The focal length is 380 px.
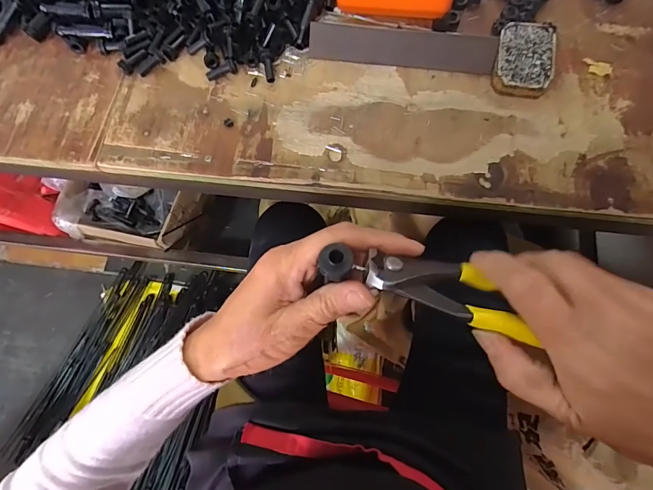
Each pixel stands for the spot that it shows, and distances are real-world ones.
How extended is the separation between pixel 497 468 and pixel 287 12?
2.022ft

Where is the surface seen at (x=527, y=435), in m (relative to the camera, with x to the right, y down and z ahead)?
(0.328, 0.311, 0.614)

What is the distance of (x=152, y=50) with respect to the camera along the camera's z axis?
468 millimetres

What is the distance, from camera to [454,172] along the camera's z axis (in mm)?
407

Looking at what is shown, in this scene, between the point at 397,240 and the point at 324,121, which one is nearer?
the point at 397,240

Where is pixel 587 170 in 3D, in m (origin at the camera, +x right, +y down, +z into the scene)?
(0.274, -0.079, 0.395)

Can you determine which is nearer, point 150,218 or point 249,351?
point 249,351

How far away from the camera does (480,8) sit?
46.4 cm

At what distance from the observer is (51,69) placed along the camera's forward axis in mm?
478

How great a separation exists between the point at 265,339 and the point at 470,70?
0.394m

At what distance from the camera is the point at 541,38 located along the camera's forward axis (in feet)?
1.382

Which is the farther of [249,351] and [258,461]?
[258,461]

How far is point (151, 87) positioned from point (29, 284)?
40.50 inches

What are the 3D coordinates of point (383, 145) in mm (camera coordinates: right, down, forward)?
(64, -112, 424)

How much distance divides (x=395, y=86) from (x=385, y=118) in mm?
42

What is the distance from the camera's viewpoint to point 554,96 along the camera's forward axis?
1.385 feet

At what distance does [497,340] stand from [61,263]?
1353mm

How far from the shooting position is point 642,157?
39.3cm

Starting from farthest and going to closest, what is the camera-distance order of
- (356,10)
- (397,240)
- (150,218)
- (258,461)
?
(150,218)
(356,10)
(258,461)
(397,240)

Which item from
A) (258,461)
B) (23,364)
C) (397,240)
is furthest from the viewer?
(23,364)

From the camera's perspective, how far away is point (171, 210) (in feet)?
3.181

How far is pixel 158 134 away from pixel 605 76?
1.687 feet

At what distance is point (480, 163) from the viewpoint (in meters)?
0.407
